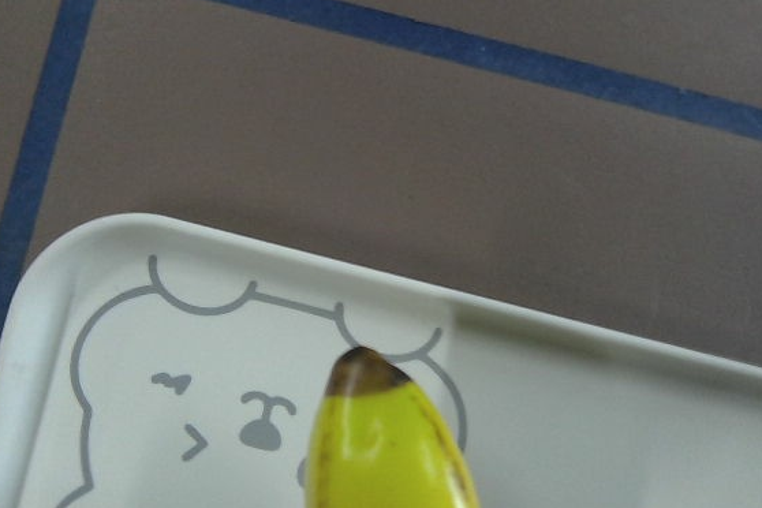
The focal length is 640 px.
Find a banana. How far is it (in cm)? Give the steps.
Location: (391, 500)
Opposite edges: (307, 457), (462, 457)
Span in pixels = 462 - 307 = 155 px
True span ~ 3.3 cm
Depth = focal length * true span / span in pixels = 640 * 3.3 / 155 = 13.6 cm
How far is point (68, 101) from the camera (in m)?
0.19
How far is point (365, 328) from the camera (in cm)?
18.2
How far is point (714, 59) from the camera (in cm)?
19.2
